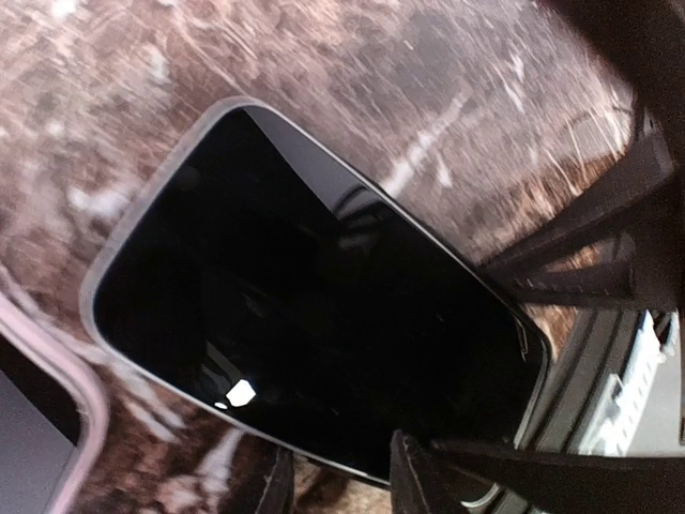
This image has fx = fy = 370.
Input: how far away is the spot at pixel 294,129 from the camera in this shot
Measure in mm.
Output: Depth: 104 millimetres.
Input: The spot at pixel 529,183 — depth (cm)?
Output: The spot at pixel 529,183 sits about 15.4 centimetres away.
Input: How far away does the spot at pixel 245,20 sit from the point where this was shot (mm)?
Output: Maybe 110 millimetres.
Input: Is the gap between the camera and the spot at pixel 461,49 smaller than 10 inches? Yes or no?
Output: Yes.
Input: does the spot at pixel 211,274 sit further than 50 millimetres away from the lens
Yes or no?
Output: Yes.
